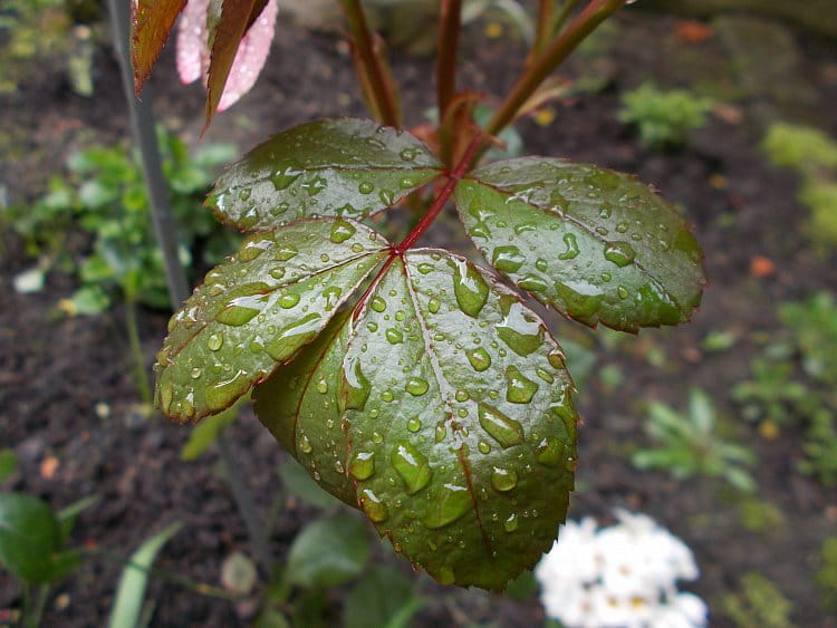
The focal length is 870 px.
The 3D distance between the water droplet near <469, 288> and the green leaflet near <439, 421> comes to 2.3 centimetres.
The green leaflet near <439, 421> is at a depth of 13.2 centimetres.
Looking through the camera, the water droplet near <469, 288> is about 14.2 centimetres away.
